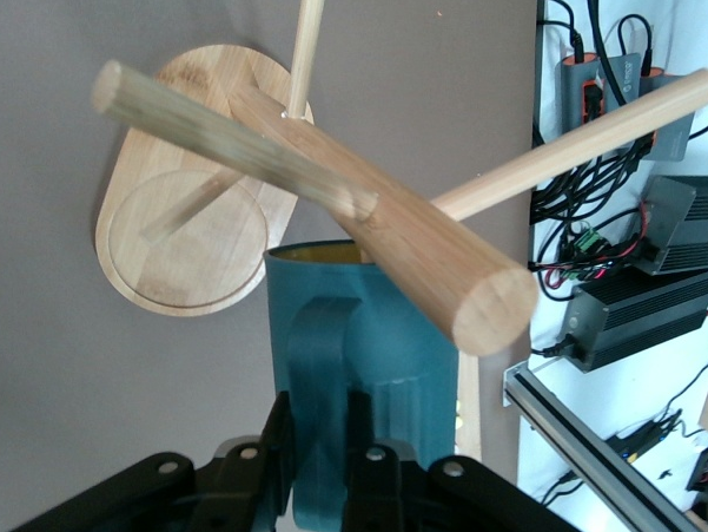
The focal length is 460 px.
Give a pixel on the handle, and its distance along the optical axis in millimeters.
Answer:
(319,360), 137 millimeters

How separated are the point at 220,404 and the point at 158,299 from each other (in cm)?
14.6

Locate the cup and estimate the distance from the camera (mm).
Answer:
(412,378), 163 mm

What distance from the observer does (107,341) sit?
37.8 centimetres

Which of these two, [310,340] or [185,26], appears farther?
[185,26]

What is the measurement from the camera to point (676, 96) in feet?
0.392

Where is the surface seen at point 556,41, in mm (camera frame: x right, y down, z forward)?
(192, -212, 430)

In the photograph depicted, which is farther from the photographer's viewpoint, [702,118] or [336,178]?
[702,118]

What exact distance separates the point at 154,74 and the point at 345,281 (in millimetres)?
239

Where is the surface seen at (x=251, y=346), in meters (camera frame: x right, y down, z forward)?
(-0.099, 0.078, 0.442)

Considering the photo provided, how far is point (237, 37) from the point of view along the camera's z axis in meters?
0.311

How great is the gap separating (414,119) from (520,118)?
0.392ft

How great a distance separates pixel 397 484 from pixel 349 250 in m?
0.111

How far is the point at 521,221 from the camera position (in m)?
0.511

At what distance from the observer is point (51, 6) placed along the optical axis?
0.868 ft

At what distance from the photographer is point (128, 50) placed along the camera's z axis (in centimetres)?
29.0

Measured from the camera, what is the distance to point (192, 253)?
0.363 m

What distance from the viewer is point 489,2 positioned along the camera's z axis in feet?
1.228

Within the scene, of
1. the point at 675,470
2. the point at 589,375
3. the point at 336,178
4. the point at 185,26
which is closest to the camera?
the point at 336,178
